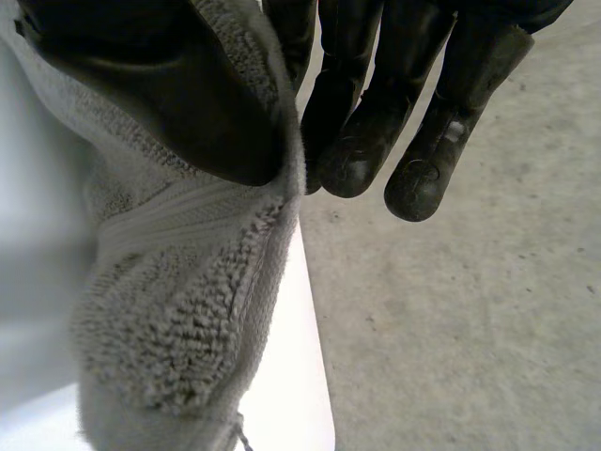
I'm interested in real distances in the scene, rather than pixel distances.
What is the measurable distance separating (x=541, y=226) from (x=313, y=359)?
0.438 metres

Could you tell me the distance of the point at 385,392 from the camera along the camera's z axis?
0.658 m

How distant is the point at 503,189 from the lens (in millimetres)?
589

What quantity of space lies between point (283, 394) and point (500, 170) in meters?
0.494

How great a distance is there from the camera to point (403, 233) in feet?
2.154

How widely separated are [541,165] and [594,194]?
81 millimetres

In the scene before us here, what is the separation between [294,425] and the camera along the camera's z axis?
58.3 cm

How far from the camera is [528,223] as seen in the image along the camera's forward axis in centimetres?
57.1

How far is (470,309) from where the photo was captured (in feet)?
1.979

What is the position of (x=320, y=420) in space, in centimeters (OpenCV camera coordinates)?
(4.2, 35.4, 65.8)

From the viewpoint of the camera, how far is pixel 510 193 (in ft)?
1.915

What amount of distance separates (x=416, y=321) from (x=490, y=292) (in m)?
0.129

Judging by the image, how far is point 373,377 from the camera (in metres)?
0.669

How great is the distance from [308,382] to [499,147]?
50.8cm

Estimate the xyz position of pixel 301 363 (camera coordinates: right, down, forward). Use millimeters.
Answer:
(8, 244, 641)

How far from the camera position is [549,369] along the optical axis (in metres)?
0.550

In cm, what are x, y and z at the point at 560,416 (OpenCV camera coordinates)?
(38.9, 28.7, 54.2)

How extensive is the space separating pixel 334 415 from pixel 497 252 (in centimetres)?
41.9
